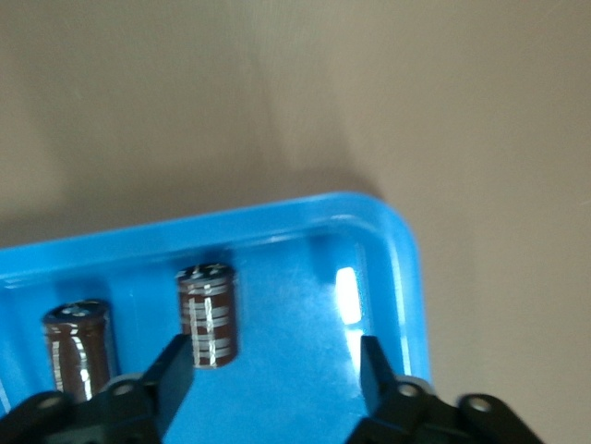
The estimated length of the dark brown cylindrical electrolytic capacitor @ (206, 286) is 5 centimeters.
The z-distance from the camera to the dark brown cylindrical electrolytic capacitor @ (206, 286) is 16 centimeters.
